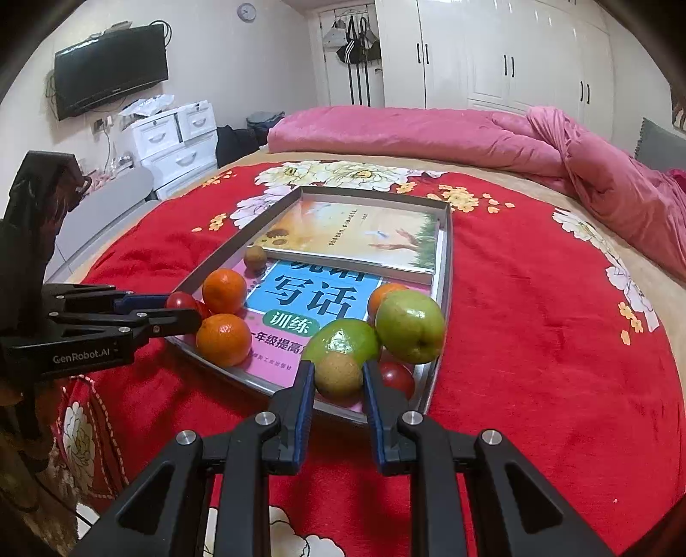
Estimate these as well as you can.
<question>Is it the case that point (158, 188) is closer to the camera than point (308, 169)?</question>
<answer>No.</answer>
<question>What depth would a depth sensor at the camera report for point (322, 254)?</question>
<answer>Roughly 25.8 cm.</answer>
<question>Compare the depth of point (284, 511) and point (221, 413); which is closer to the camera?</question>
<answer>Point (284, 511).</answer>
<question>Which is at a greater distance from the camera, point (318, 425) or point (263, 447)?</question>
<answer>Point (318, 425).</answer>
